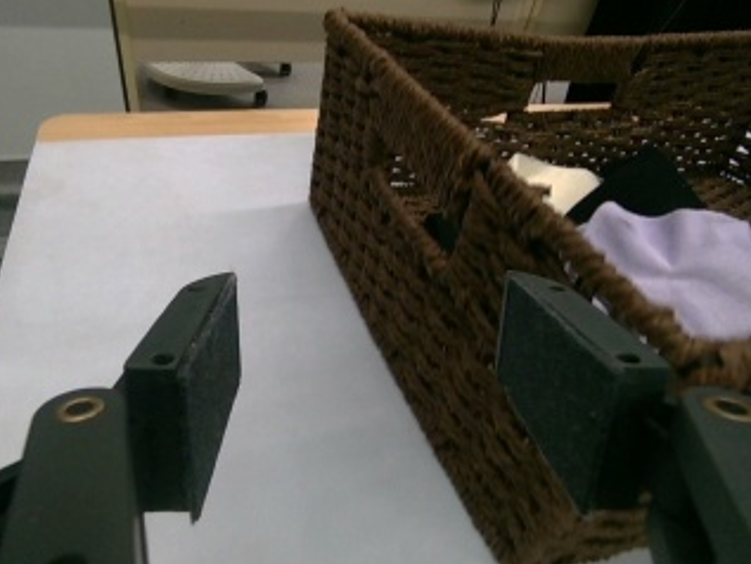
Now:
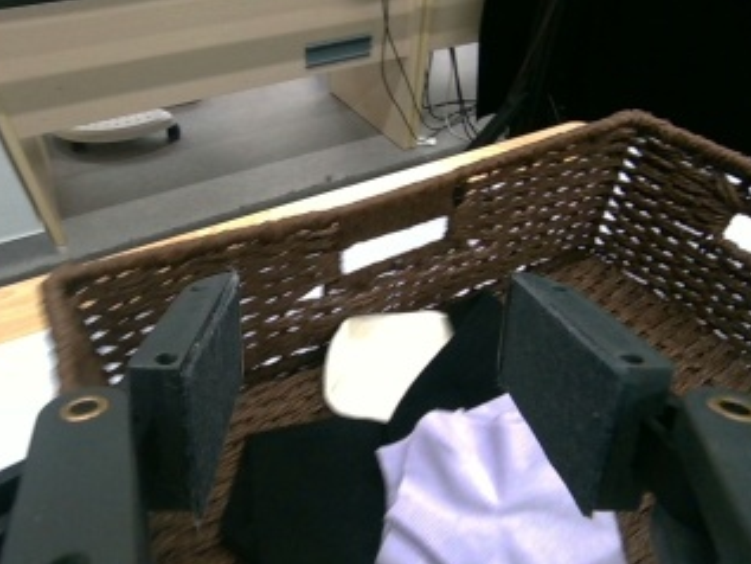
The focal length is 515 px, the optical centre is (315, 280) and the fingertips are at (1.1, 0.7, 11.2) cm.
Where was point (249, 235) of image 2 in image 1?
[476, 35]
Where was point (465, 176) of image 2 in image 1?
[650, 44]
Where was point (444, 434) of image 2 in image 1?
[623, 216]
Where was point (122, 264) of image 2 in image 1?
[385, 22]
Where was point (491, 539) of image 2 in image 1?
[662, 293]
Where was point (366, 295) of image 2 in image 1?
[540, 133]
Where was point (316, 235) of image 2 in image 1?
[523, 55]
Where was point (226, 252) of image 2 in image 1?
[455, 44]
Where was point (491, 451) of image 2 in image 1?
[664, 233]
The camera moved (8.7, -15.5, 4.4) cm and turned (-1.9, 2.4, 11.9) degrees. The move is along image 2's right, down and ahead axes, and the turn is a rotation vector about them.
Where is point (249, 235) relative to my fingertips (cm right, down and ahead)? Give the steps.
Match in image 1: (476, 35)
Lens distortion: small
Without the rotation = (476, 35) rotated by (1.9, -2.4, -11.9) degrees = (400, -10)
Shift in y = -10 - 235 = -245 px
Pixels from centre = -10 - 280 = -290 px
Depth = (focal length * move down - pixels from centre * move ahead) / shift = (515 * (-15.5) - (-290) * 4.4) / (-245) = (-7982.5 - (-1276)) / (-245) = -6706.5 / (-245) = 27.4 cm
Right of the camera = (x - centre x) * depth / focal length = (249 - 315) * 27.4 / 515 = -3.5 cm
Down from the camera = (y - centre y) * depth / focal length = (235 - 280) * 27.4 / 515 = -2.4 cm
From the fingertips = (right, down, depth) - fingertips = (-3.5, -2.4, 27.4) - (1.1, 0.7, 11.2) = (-4.6, -3.1, 16.2) cm
Would closing now pinch that exact spot? no
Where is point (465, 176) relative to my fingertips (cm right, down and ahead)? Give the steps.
Match in image 1: (650, 44)
Lens distortion: small
Without the rotation = (650, 44) rotated by (1.9, -2.4, -11.9) degrees = (569, -33)
Shift in y = -33 - 176 = -209 px
Pixels from centre = -33 - 280 = -313 px
Depth = (focal length * move down - pixels from centre * move ahead) / shift = (515 * (-15.5) - (-313) * 4.4) / (-209) = (-7982.5 - (-1377.2)) / (-209) = -6605.3 / (-209) = 31.6 cm
Right of the camera = (x - centre x) * depth / focal length = (465 - 315) * 31.6 / 515 = 9.2 cm
Down from the camera = (y - centre y) * depth / focal length = (176 - 280) * 31.6 / 515 = -6.4 cm
From the fingertips = (right, down, depth) - fingertips = (9.2, -6.4, 31.6) - (1.1, 0.7, 11.2) = (8.1, -7.1, 20.4) cm
Would closing now pinch that exact spot? no
